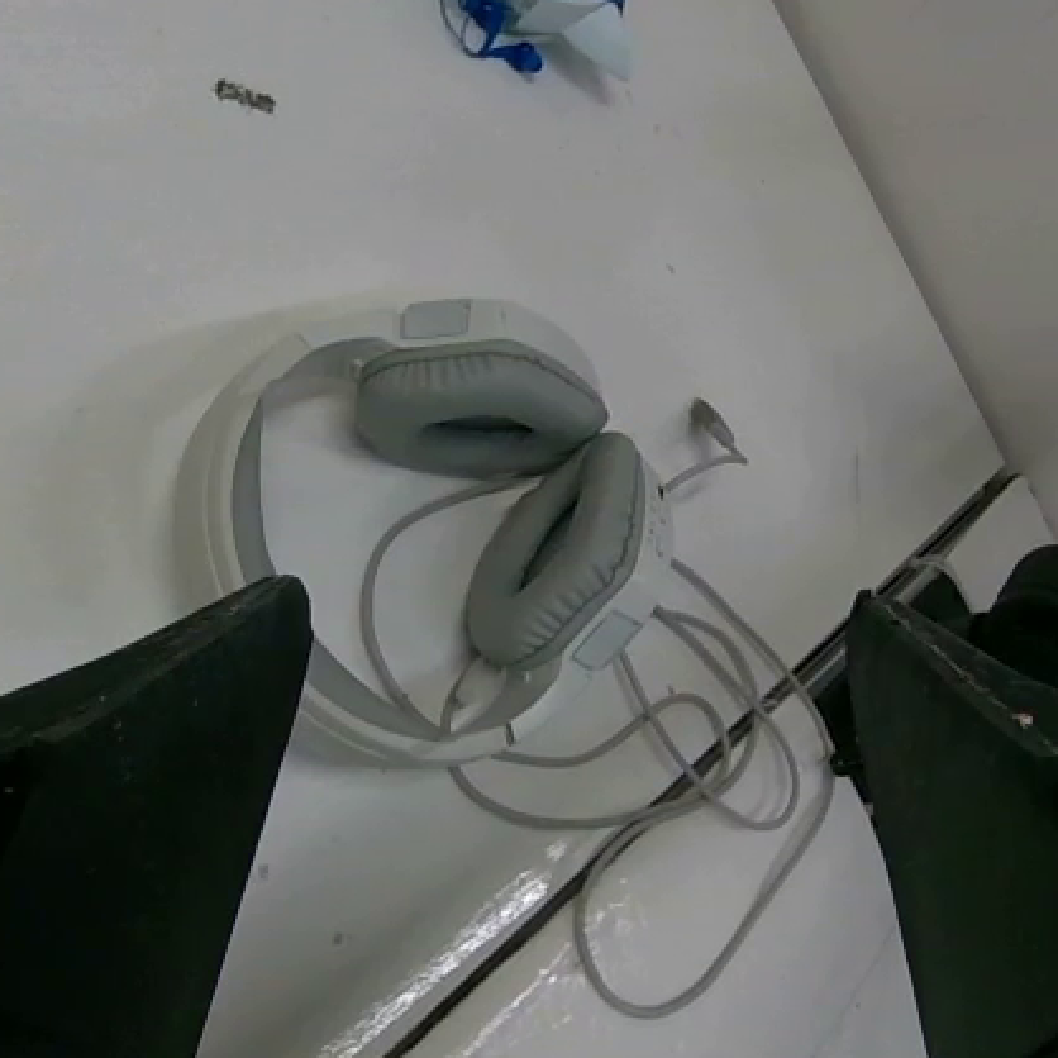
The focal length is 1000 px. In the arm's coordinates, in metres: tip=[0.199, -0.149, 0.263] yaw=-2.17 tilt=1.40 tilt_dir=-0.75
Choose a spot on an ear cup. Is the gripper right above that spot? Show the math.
Ear cup: pixel (553, 598)
Where the gripper would land: (92, 803)
Gap right in the image ≈ 0.129 m
Gap up in the image ≈ 0.082 m
Image right, in the arm's axes = (cos(yaw), sin(yaw)) = (cos(-2.17), sin(-2.17)) = (-0.564, -0.826)
Image up, in the arm's axes = (-sin(yaw), cos(yaw)) = (0.826, -0.564)
Move = gap right × image right + gap up × image up = 0.129 × (-0.564, -0.826) + 0.082 × (0.826, -0.564) = (-0.005, -0.153) m
Goal = tip + move = (0.199, -0.149) + (-0.005, -0.153) = (0.194, -0.302) m
Distance to move = √((-0.005)² + (-0.153)²) = 0.153 m
Lined up (within 0.02 m)? 0.153 ≥ 0.02, so no
